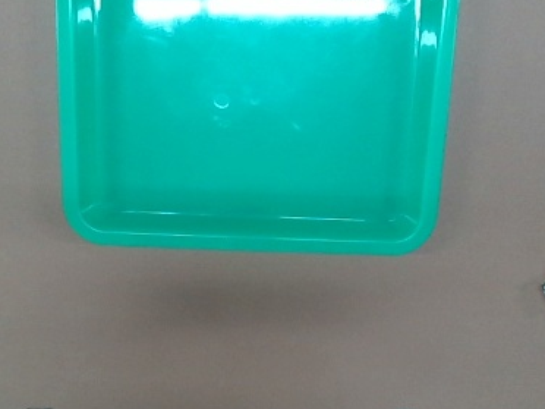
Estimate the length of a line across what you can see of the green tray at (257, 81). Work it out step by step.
Actual size ≈ 33.0 cm
Opposite edges: (58, 85), (448, 101)
Size in pixels = √((448 - 58)² + (101 - 85)²) = 390 px
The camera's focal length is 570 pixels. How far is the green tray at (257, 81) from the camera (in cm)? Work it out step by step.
Distance = focal length × actual size / size in pixels = 570 × 33.0 / 390 = 48.2 cm
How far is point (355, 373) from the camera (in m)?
0.57
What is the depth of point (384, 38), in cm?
50.0
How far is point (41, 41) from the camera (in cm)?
49.6
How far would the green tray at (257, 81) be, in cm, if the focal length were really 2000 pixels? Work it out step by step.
Distance = focal length × actual size / size in pixels = 2000 × 33.0 / 390 = 169.2 cm
